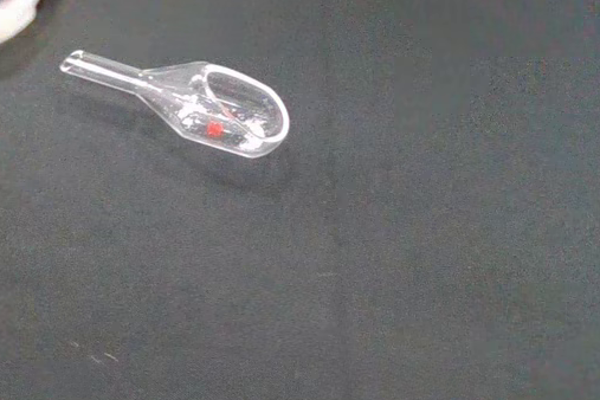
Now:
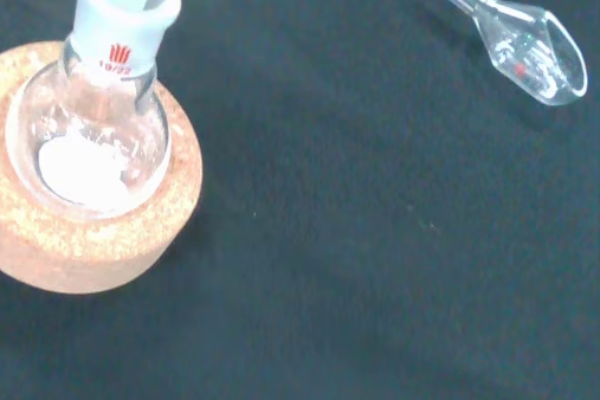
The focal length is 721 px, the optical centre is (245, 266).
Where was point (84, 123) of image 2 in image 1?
out of view
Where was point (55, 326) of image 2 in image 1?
out of view
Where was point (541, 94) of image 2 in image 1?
[244, 148]
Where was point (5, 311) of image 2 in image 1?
out of view
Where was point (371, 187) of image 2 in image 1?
[21, 336]
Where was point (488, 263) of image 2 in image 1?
[187, 373]
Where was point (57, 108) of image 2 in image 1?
out of view
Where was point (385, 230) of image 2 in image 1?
[43, 381]
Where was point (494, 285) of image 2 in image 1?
[196, 398]
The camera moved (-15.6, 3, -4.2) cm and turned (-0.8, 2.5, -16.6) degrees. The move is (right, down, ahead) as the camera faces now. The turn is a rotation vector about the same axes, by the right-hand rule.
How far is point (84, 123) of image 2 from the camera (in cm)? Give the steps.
In image 1: out of view, so can't triangulate
Estimated depth ≈ 21.8 cm
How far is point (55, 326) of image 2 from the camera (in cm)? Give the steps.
In image 1: out of view, so can't triangulate
Estimated depth ≈ 23.6 cm
